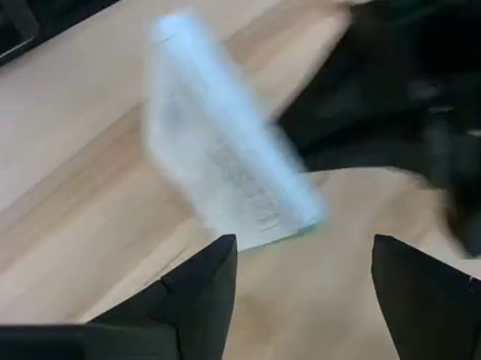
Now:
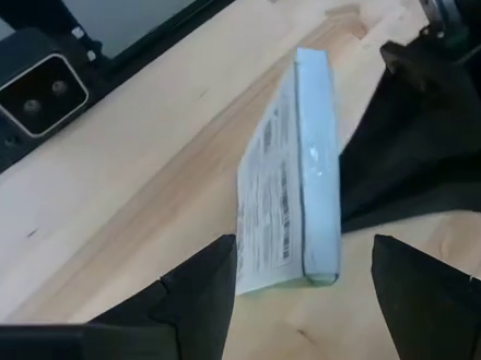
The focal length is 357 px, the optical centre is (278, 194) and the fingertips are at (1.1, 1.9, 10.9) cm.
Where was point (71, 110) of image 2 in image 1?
[14, 47]
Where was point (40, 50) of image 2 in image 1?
out of view
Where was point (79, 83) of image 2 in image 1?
[13, 20]
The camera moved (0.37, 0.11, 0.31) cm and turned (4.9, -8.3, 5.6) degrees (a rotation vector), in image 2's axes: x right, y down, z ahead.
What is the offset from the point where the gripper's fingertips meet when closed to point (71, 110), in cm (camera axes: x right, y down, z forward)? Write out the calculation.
Same point in image 1: (14, 47)
Lens distortion: small, but the shift is too small to rely on once the turn is undone
Estimated depth ≈ 20.5 cm
Right of the camera = (x - centre x) · depth / focal length = (71 - 278) · 20.5 / 357 = -11.9 cm
Down from the camera = (y - centre y) · depth / focal length = (110 - 194) · 20.5 / 357 = -4.8 cm
Offset = (right, down, depth) - fingertips = (-11.9, -4.8, 20.5) - (1.1, 1.9, 10.9) = (-13.0, -6.7, 9.6) cm
If I closed now, would that point be between the fingertips? no
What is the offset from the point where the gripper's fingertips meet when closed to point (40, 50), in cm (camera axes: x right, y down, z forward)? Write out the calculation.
Same point in image 1: out of view, so can't triangulate
Estimated depth ≈ 18.0 cm
Right of the camera ≈ -12.1 cm
Down from the camera ≈ -7.4 cm
Offset = (right, down, depth) - fingertips = (-12.1, -7.4, 18.0) - (1.1, 1.9, 10.9) = (-13.2, -9.3, 7.1) cm
If I closed now, would that point be between the fingertips? no
